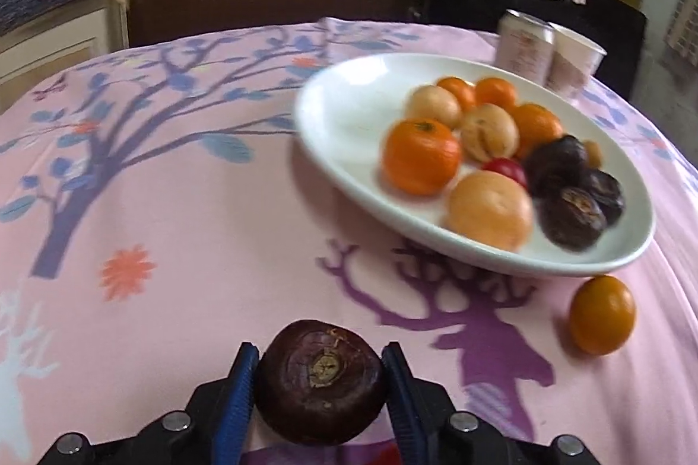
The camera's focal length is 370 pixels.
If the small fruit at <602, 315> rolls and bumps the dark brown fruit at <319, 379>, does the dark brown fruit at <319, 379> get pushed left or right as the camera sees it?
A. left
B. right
A
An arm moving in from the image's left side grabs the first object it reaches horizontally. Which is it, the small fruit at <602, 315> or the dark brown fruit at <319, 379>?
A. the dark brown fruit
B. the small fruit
A
